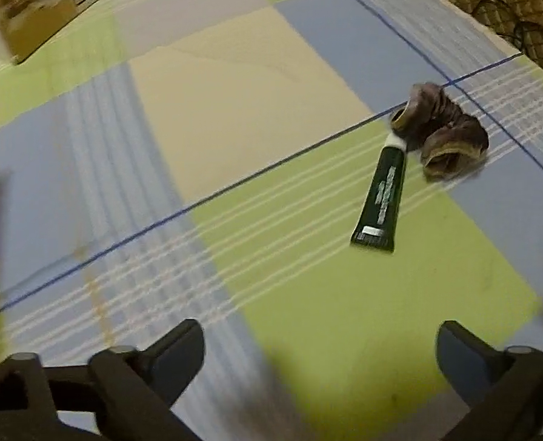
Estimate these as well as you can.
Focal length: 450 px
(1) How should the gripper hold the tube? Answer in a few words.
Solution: Gently across its middle, without squeezing hard.
(2) Tell me the distance from the camera to the green tube near column 382, row 198. Give it in m. A rough figure will do. Number only.
Solution: 0.26
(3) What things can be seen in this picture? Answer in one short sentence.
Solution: A dark tube with a white cap, a bunched-up brown fabric item, parts of two objects in the top corners, and black gripper fingers over a checked cloth.
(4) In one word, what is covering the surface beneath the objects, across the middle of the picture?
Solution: Tablecloth
